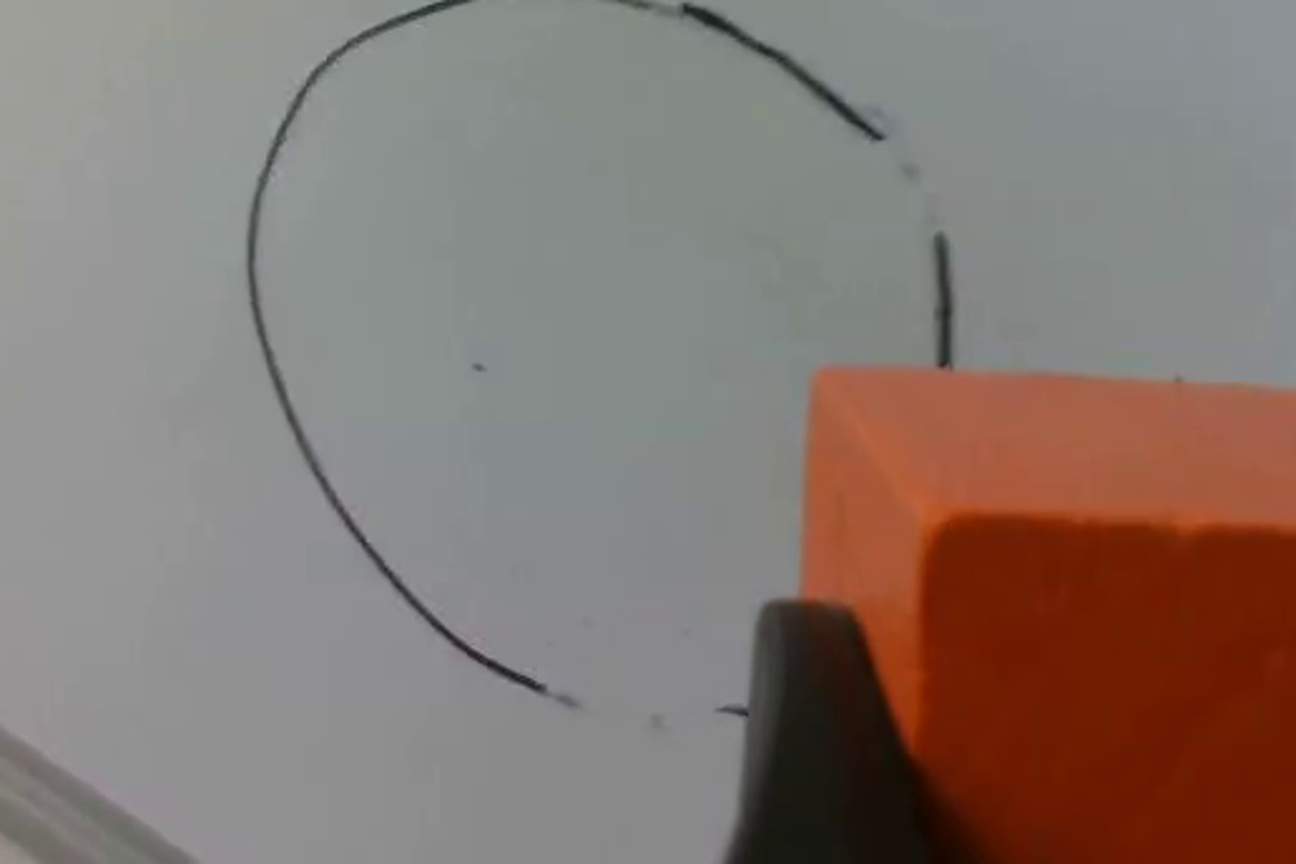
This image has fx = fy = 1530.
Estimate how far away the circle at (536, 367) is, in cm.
29.6
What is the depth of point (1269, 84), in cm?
29.1
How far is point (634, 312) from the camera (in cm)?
29.4
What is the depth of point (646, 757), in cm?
29.0
